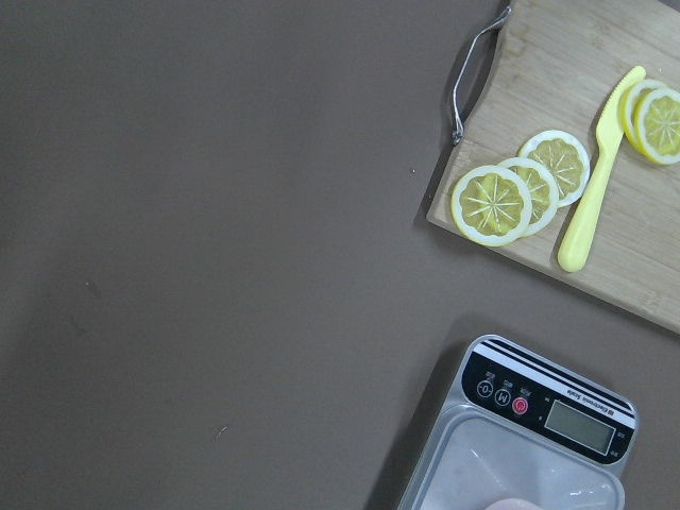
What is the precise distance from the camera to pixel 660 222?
1.255 ft

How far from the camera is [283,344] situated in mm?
352

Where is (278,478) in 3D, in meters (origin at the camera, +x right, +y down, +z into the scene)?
(-0.043, 0.155, 0.347)

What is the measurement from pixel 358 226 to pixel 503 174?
11.0 centimetres

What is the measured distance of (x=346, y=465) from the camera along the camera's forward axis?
0.354 metres

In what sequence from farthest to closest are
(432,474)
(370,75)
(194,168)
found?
(370,75), (194,168), (432,474)

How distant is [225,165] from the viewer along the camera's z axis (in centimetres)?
35.2

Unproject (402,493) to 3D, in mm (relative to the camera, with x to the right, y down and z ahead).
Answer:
(45, 171, 359)

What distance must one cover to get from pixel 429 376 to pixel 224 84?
0.853ft

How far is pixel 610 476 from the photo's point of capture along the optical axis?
13.53 inches

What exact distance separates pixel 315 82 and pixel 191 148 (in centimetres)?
10.2

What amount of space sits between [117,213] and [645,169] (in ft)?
1.292

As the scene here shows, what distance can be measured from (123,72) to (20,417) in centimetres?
24.3

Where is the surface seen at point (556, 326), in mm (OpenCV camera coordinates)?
(167, 53, 383)

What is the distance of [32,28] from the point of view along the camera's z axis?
33.7cm

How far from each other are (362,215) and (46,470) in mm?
275

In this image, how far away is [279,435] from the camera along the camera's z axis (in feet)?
1.143

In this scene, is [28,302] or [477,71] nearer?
[28,302]

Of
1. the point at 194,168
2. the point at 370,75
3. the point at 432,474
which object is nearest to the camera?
the point at 432,474

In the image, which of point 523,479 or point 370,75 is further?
point 370,75

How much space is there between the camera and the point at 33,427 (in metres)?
0.325

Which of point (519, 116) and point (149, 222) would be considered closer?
point (149, 222)

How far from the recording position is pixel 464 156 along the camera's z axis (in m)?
0.360
